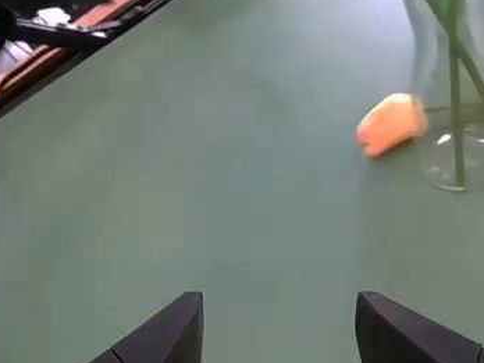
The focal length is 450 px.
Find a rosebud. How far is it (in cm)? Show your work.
Position in the image: (390, 123)
Edge pixels: (356, 140), (422, 106)
Span in pixels = √((422 - 356)² + (140 - 106)²) = 74 px
Actual span ≈ 4.6 cm
Distance from the camera = focal length × actual span / span in pixels = 450 × 4.6 / 74 = 28.0 cm
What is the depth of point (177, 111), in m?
0.449
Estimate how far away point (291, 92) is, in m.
0.394
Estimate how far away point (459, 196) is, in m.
0.275
